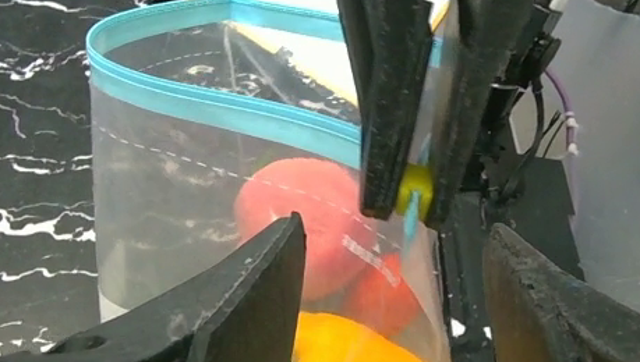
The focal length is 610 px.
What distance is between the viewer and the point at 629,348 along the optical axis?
7.0 centimetres

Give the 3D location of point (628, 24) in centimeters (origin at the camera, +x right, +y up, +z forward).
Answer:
(39.3, 20.0, 71.7)

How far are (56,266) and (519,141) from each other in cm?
40.2

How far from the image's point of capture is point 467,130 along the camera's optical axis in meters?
0.136

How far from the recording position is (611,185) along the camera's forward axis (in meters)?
0.538

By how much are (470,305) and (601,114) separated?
0.951 feet

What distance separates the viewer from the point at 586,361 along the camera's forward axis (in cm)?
6.5

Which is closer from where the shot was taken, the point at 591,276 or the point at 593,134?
the point at 591,276

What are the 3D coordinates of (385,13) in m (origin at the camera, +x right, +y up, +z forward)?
(0.014, 0.036, 0.126)

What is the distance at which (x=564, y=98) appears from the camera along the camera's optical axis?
588 millimetres

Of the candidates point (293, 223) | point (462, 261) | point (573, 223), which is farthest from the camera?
point (573, 223)

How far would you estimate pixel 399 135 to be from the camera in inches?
5.45

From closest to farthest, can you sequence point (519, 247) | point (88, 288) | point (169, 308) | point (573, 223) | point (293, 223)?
point (169, 308) < point (519, 247) < point (293, 223) < point (88, 288) < point (573, 223)

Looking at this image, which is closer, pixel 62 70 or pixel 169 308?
pixel 169 308

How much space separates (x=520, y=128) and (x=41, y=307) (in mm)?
427

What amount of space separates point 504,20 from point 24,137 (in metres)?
0.459

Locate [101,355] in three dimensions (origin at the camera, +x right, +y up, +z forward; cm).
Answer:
(-2.5, -2.0, 7.3)

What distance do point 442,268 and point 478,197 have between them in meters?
0.083

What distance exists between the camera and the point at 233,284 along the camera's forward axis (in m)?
0.104

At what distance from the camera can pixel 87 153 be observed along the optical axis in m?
0.495

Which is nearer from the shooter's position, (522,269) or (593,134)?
(522,269)

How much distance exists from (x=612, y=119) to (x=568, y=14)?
0.180 meters

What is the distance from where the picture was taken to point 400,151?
140mm
